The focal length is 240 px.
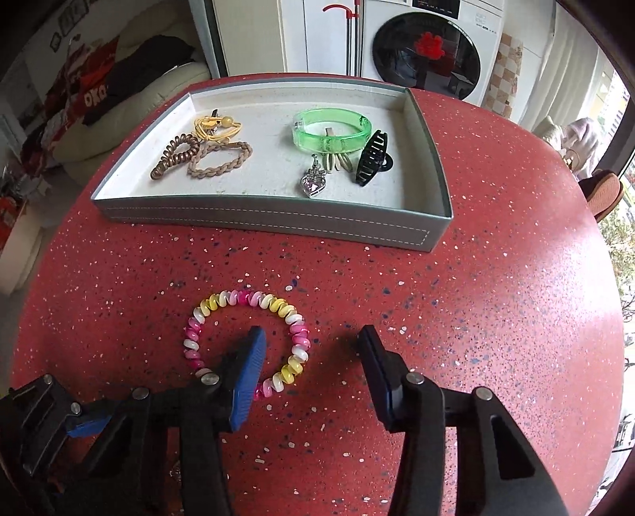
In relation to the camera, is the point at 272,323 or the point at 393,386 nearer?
the point at 393,386

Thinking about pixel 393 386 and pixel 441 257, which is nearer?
pixel 393 386

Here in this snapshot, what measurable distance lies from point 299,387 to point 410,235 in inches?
4.15

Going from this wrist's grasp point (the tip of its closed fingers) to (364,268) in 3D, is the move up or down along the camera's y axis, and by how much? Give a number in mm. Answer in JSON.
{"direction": "up", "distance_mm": 38}

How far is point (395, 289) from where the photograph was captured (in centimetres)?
13.9

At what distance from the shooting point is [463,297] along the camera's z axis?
5.26 inches

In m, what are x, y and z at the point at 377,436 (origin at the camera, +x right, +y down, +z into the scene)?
(0.035, 0.086, 0.102)

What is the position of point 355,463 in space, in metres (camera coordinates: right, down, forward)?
(0.023, 0.099, 0.096)

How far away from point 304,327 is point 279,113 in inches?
9.36

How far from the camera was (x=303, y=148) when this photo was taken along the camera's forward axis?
194mm

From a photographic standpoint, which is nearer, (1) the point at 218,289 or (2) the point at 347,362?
(2) the point at 347,362

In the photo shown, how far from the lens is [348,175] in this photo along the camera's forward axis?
17.7 centimetres

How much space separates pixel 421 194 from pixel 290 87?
0.685 ft

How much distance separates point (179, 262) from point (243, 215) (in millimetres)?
58

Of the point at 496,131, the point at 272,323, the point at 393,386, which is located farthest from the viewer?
the point at 496,131

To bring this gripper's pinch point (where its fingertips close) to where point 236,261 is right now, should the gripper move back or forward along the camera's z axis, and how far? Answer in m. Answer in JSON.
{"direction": "forward", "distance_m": 0.023}

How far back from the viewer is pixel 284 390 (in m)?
0.116

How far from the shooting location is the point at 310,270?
14.7 cm

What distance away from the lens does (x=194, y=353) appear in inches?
4.80

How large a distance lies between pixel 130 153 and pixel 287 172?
18.1 centimetres

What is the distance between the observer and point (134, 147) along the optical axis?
0.188m

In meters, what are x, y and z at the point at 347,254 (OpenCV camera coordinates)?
(0.023, -0.011, 0.151)

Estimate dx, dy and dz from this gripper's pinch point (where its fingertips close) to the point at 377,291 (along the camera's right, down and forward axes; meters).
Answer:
(0.038, -0.024, 0.009)

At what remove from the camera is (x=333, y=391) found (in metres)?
0.115

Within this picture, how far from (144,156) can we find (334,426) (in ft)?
1.004

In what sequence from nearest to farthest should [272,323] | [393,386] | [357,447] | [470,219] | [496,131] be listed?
1. [393,386]
2. [357,447]
3. [272,323]
4. [470,219]
5. [496,131]

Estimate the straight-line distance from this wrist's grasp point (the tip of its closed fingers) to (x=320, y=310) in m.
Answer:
0.016
